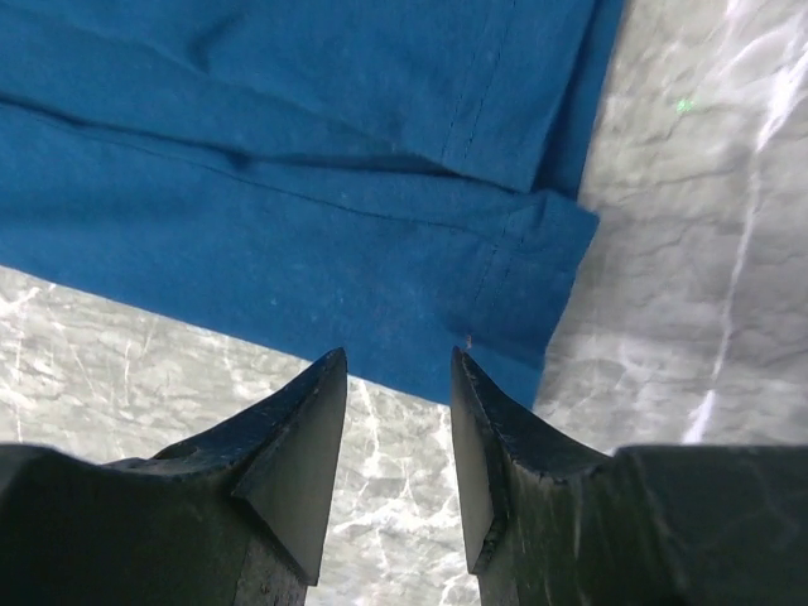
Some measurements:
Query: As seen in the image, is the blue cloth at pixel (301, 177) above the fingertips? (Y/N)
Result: Y
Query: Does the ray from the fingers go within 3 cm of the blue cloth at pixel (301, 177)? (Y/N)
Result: N
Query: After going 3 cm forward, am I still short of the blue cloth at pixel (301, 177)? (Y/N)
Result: Y
